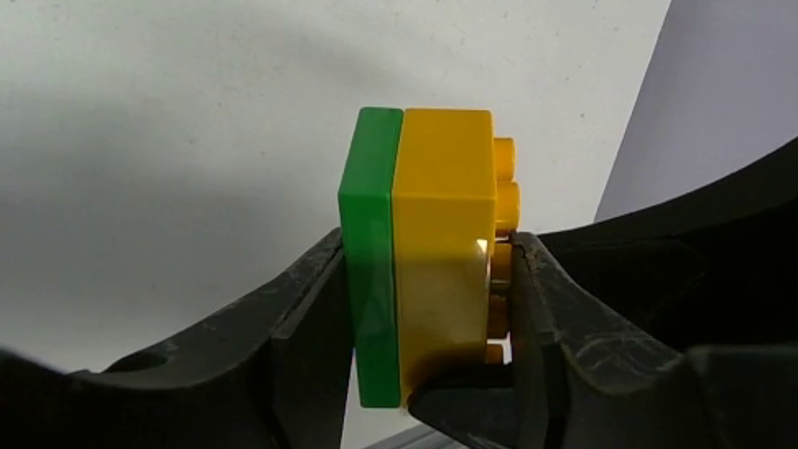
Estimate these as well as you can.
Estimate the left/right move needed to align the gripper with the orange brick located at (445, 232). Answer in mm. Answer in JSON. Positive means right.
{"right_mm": 3}
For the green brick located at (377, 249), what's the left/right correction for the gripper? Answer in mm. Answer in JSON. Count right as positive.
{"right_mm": -10}
